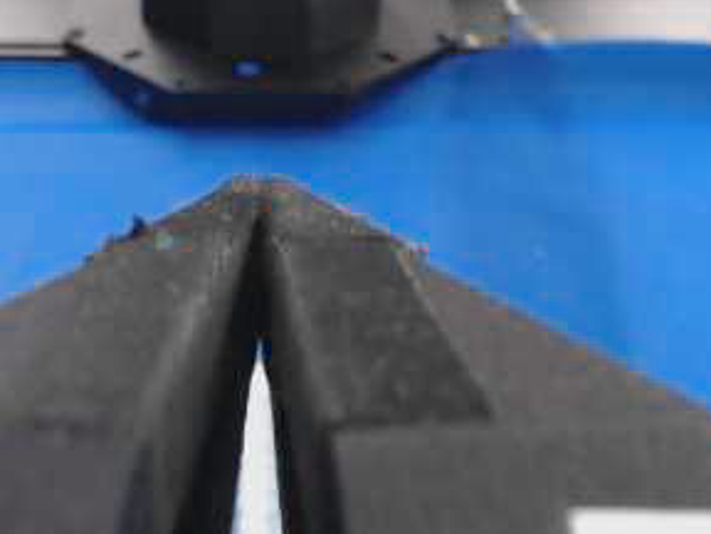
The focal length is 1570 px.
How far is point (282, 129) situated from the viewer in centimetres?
74.1

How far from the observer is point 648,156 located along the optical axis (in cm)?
73.9

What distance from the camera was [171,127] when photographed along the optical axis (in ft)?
2.426

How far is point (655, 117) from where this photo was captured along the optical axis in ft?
2.523

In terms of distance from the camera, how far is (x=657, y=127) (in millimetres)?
762

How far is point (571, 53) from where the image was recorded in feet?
2.600

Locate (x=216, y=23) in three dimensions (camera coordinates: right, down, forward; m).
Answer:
(-0.068, -0.118, 0.758)

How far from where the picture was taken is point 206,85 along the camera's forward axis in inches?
29.17

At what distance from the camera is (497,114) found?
76.3 cm

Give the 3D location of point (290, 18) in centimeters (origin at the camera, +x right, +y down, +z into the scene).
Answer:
(-3.1, -12.0, 75.5)

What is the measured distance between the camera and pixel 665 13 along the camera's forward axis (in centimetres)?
87.7

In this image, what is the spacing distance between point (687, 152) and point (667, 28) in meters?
0.142

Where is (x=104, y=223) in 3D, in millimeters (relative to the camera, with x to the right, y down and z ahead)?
(-107, -18, 670)
